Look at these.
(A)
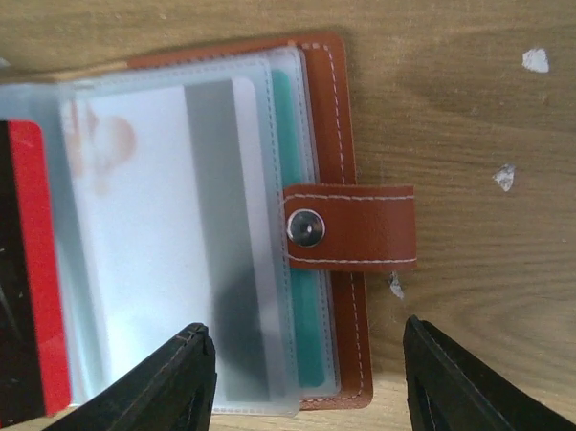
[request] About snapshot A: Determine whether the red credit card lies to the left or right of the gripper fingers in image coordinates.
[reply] left
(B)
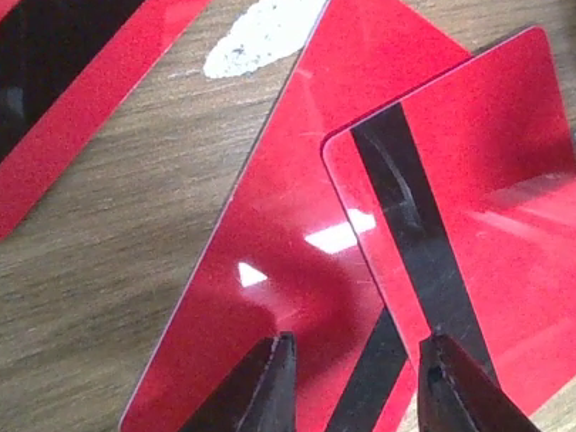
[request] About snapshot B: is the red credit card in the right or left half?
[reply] right
